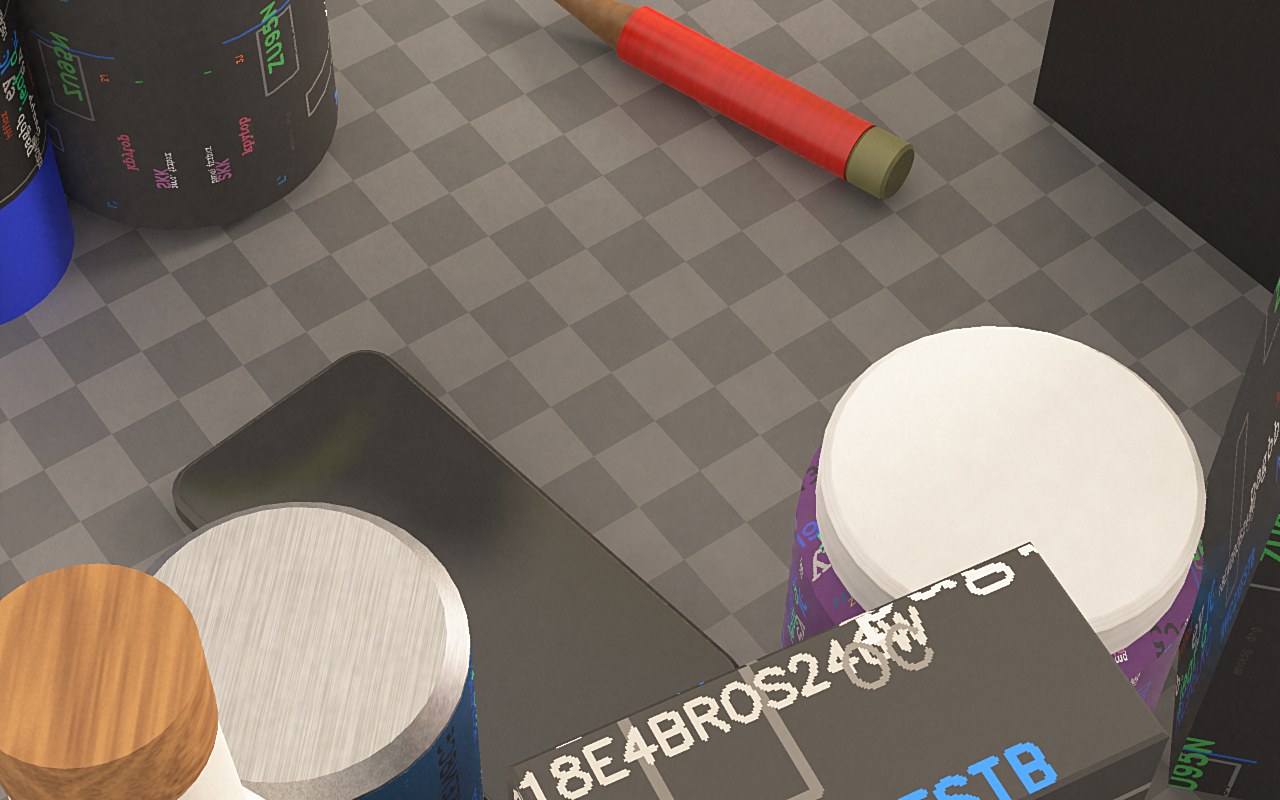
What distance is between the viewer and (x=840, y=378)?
0.621 m

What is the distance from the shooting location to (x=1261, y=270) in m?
0.639

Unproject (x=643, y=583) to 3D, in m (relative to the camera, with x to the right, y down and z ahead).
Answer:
(0.001, 0.044, 0.573)

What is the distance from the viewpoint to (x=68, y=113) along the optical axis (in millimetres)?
613

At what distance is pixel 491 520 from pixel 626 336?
0.073 metres

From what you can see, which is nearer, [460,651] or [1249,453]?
[460,651]

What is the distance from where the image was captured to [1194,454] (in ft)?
1.460

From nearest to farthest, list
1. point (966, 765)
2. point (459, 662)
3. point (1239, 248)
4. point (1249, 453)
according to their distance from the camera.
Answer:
point (966, 765), point (459, 662), point (1249, 453), point (1239, 248)

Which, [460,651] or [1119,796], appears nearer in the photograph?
[1119,796]

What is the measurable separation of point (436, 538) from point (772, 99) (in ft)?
0.545

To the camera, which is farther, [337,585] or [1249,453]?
[1249,453]

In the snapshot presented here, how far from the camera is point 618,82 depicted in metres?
0.685

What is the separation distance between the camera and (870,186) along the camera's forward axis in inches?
25.61

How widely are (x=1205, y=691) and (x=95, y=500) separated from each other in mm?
274

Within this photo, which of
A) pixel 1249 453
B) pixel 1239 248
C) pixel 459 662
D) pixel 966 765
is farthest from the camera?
pixel 1239 248

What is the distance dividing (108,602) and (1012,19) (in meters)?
0.457

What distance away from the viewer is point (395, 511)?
58.4 centimetres

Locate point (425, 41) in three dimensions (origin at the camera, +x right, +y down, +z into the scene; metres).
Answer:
(-0.063, -0.105, 0.694)

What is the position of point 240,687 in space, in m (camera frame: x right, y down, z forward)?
(-0.071, 0.051, 0.423)

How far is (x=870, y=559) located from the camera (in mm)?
429

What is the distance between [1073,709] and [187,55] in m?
0.323

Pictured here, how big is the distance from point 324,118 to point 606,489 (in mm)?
136

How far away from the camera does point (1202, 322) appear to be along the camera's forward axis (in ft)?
2.081
